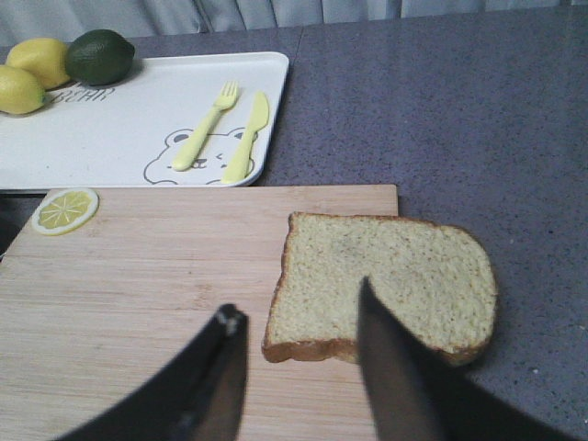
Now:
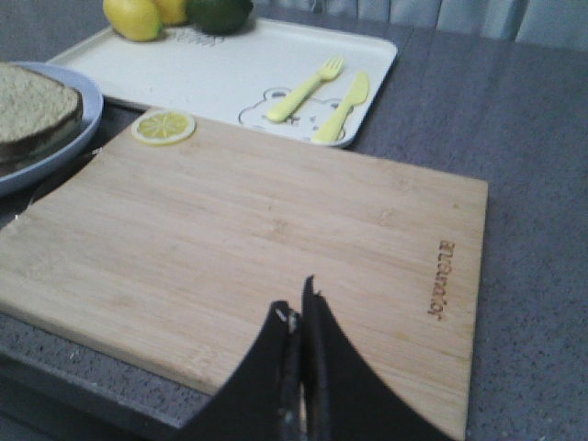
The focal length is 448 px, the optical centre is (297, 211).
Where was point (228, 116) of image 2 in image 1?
[132, 176]
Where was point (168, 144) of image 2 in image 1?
[74, 229]
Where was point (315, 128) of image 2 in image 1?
[223, 165]
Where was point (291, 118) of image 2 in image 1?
[197, 161]
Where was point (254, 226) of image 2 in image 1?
[176, 298]
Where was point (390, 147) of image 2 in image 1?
[301, 166]
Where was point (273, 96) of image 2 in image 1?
[175, 140]
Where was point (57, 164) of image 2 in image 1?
out of view
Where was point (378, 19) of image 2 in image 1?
[267, 26]
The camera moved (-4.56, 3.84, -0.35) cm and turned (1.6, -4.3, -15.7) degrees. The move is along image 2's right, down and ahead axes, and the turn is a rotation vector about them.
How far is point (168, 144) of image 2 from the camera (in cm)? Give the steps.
In image 1: (74, 229)
Lens distortion: small
Without the rotation = (74, 229) rotated by (-1.6, 4.3, 15.7) degrees = (116, 186)
Shift in x = 116 − 168 = -52 px
Pixels from centre = 116 − 297 = -181 px
Depth = (focal length × move right − pixels from centre × move ahead) ÷ shift = (448 × (-4.56) − (-181) × (-0.35)) ÷ (-52) = (-2042.88 − 63.35) ÷ (-52) = -2106.23 ÷ (-52) = 40.5 cm
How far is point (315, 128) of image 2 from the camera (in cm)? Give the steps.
In image 1: (223, 165)
Lens distortion: small
Without the rotation = (223, 165) rotated by (-1.6, 4.3, 15.7) degrees = (270, 164)
Shift in x = 270 − 315 = -45 px
Pixels from centre = 270 − 297 = -27 px
Depth = (focal length × move right − pixels from centre × move ahead) ÷ shift = (448 × (-4.56) − (-27) × (-0.35)) ÷ (-45) = (-2042.88 − 9.45) ÷ (-45) = -2052.33 ÷ (-45) = 45.6 cm
